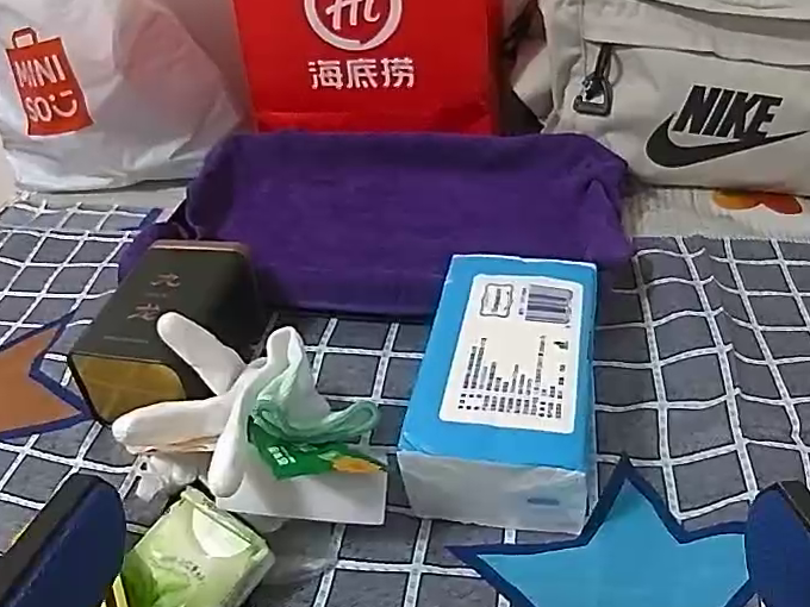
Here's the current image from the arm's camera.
Measured across, the blue tissue pack at (497, 431) comes to 9 centimetres.
The distance of the blue tissue pack at (497, 431) from the purple towel at (346, 221) is about 30 centimetres.
